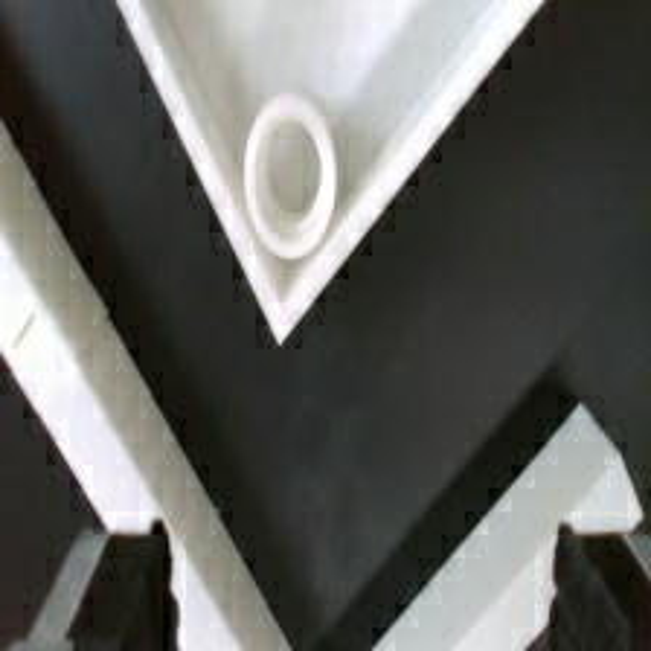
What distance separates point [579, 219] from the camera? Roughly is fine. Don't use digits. twenty centimetres
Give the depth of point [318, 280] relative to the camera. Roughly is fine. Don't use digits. seventeen centimetres
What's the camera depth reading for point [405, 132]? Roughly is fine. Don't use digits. seventeen centimetres
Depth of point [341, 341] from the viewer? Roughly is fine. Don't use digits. twenty centimetres
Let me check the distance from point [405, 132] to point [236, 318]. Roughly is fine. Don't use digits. eight centimetres
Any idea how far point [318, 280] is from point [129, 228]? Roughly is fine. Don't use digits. eight centimetres
